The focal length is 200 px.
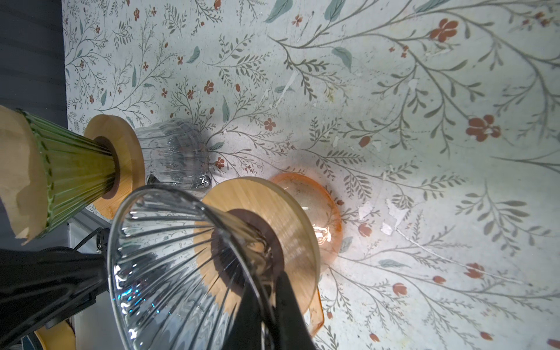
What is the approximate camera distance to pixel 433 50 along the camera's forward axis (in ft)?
0.51

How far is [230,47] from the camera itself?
243 millimetres

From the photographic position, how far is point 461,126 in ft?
0.50

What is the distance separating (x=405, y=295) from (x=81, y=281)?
0.43m

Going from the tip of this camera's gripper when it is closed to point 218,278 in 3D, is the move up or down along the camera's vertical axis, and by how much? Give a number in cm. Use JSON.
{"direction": "down", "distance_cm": 2.2}

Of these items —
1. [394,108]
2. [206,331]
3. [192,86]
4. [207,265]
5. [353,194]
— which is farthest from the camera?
[192,86]

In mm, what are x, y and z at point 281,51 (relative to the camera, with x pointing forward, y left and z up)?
(214, -12, 121)

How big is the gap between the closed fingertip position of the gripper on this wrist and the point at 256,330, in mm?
34

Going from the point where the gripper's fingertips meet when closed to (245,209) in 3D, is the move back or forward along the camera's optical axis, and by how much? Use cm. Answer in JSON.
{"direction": "forward", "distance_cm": 4.0}

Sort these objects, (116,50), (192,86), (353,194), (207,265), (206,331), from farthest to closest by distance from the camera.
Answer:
(116,50) → (192,86) → (353,194) → (207,265) → (206,331)

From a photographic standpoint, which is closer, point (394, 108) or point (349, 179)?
point (394, 108)

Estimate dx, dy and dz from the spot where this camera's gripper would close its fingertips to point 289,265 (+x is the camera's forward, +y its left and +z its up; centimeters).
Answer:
(2.7, -1.3, -0.4)

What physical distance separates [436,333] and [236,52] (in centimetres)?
33.3

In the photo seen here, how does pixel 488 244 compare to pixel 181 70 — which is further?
pixel 181 70

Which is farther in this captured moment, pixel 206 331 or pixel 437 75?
pixel 437 75

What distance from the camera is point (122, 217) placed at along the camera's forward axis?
0.339 feet

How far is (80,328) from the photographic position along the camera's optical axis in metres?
0.57

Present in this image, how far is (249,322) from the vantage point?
6.4 centimetres

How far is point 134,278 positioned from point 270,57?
222 millimetres

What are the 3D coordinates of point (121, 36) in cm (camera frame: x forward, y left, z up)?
(34.5, 26.0, 22.1)

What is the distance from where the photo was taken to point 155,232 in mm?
119

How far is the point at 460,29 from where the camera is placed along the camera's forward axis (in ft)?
0.48

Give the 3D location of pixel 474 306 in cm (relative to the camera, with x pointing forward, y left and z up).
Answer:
(15.8, -16.5, -10.2)

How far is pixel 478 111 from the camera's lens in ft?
0.48

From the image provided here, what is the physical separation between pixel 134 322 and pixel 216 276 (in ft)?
0.17

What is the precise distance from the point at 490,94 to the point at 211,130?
27.3 centimetres

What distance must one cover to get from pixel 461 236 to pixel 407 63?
0.459 feet
